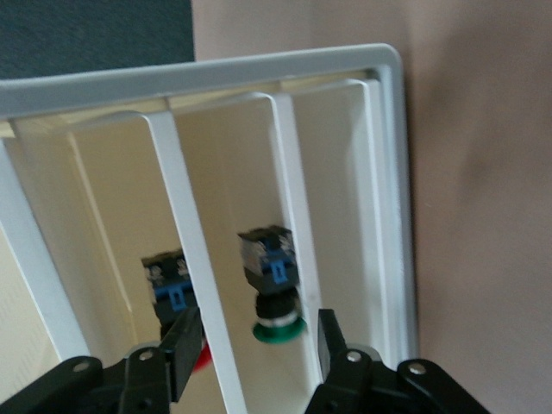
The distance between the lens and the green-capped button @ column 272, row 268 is 22.2 centimeters.
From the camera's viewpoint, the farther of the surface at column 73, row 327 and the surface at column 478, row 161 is the surface at column 478, row 161.
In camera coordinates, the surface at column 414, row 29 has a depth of 20.7 centimeters.
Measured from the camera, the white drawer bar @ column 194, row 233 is 16.7 centimeters away.
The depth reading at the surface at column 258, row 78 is 16.7 centimeters.
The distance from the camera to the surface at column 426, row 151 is 22.0 centimeters.
